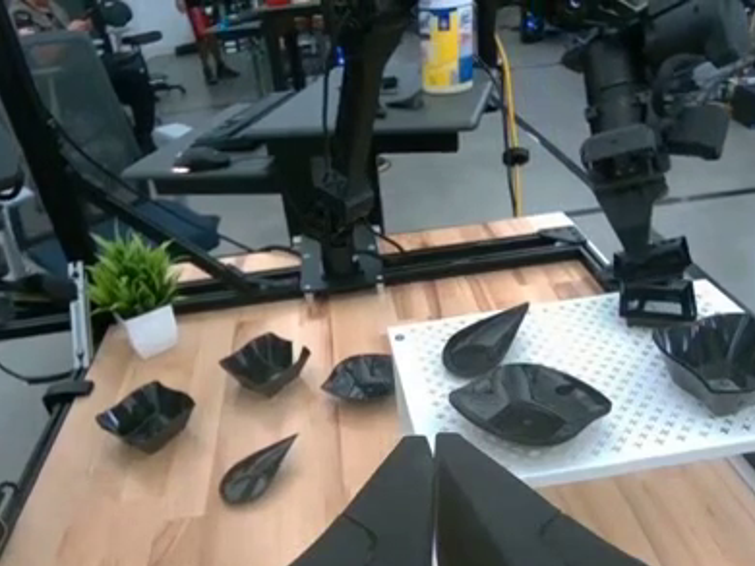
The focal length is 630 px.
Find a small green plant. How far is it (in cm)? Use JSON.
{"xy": [132, 272], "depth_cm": 78.5}
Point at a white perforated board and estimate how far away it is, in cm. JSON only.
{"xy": [657, 433], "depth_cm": 44.6}
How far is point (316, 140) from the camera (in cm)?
117.5
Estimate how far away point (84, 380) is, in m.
0.81
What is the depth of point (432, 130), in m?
1.14
